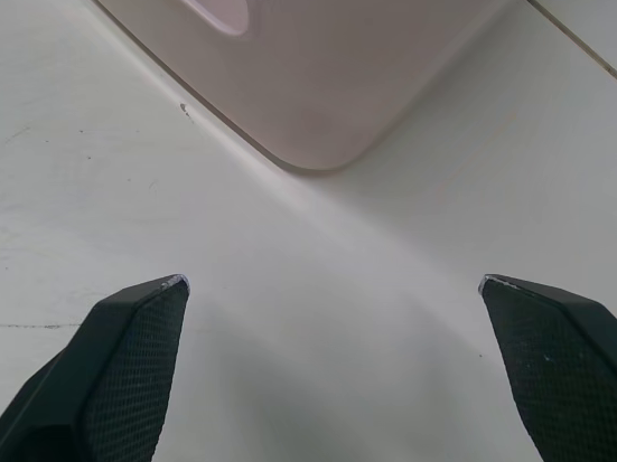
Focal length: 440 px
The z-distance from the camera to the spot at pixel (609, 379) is 2.4 in.
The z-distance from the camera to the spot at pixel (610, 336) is 2.6 in.
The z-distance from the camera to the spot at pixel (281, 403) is 5.0 in.
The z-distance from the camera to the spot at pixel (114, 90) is 6.3 in.
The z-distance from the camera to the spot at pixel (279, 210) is 6.3 in.
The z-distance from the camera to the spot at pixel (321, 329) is 5.8 in.
